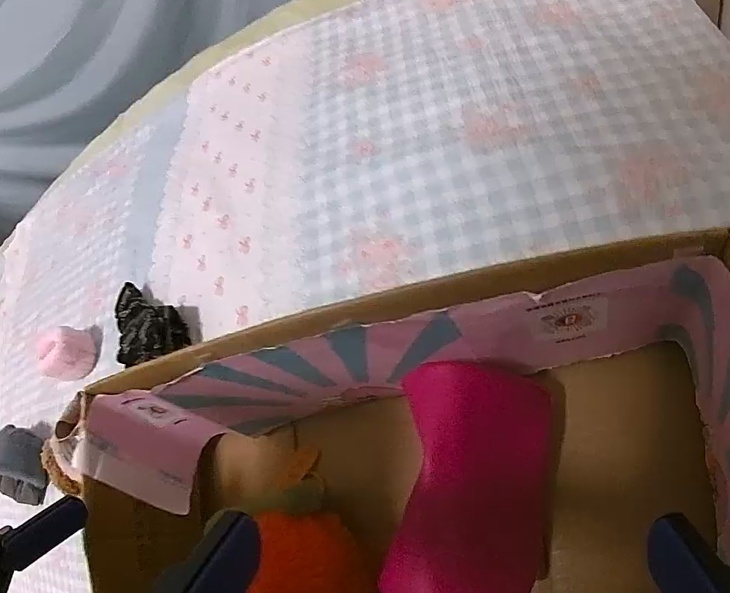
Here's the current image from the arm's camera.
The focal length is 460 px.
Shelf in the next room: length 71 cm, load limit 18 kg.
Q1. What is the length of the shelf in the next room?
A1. 71 cm

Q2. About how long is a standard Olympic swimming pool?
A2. A standard Olympic swimming pool is 50 metres long.

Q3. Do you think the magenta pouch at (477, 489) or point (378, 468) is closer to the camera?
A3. the magenta pouch at (477, 489)

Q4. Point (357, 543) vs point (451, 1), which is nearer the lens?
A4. point (357, 543)

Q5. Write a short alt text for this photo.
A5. Open box with soft items on a patterned cloth

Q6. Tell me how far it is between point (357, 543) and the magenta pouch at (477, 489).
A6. around 8.8 centimeters

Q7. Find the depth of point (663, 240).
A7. around 11.3 centimeters

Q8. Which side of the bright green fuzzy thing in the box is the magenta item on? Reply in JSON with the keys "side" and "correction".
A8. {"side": "right", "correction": "The fuzzy thing is orange, not bright green."}

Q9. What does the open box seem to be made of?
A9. It seems to be made of brown cardboard.

